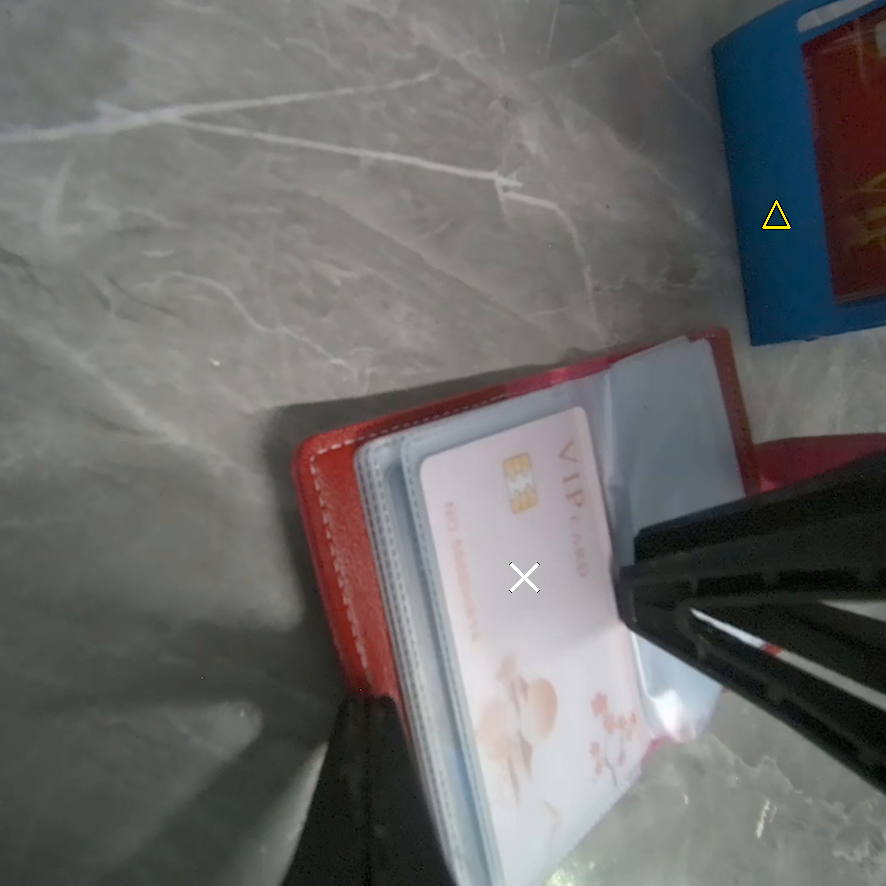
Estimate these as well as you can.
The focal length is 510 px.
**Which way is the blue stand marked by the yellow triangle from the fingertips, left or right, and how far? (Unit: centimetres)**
right 14.2 centimetres

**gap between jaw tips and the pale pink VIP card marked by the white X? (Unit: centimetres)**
4.5 centimetres

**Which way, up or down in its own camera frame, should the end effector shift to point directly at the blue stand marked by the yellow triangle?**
up

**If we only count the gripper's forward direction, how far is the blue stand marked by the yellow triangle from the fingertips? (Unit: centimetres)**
12.5 centimetres

